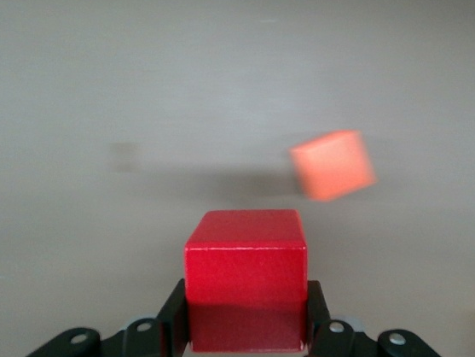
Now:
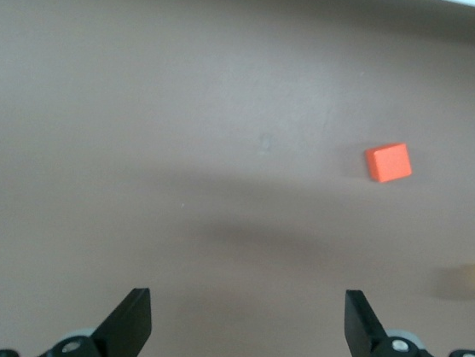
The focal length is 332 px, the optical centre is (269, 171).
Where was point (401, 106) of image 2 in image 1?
[343, 68]
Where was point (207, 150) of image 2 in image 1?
[27, 180]
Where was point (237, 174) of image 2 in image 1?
[84, 214]
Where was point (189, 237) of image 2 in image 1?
[19, 327]
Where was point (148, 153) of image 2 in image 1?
out of view
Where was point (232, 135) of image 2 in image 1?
[65, 149]
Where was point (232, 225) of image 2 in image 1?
[89, 299]
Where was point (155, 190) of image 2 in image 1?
out of view
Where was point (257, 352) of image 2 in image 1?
out of view
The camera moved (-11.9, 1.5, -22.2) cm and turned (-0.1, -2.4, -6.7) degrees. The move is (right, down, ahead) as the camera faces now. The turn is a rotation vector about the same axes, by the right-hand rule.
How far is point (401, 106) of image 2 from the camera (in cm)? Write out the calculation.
In image 1: (343, 68)
Lens distortion: small
Without the rotation = (343, 68) rotated by (0.1, 2.4, 6.7) degrees = (369, 76)
Shift in x = 369 - 401 = -32 px
Pixels from centre = 369 - 269 = 100 px
Depth = (focal length * move right - pixels from centre * move ahead) / shift = (332 * (-11.9) - 100 * (-22.2)) / (-32) = (-3950.8 - (-2220)) / (-32) = -1730.8 / (-32) = 54.1 cm
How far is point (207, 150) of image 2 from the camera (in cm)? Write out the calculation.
In image 1: (27, 180)
Lens distortion: small
Without the rotation = (27, 180) rotated by (0.1, 2.4, 6.7) degrees = (48, 152)
Shift in x = 48 - 207 = -159 px
Pixels from centre = 48 - 269 = -221 px
Depth = (focal length * move right - pixels from centre * move ahead) / shift = (332 * (-11.9) - (-221) * (-22.2)) / (-159) = (-3950.8 - 4906.2) / (-159) = -8857 / (-159) = 55.7 cm
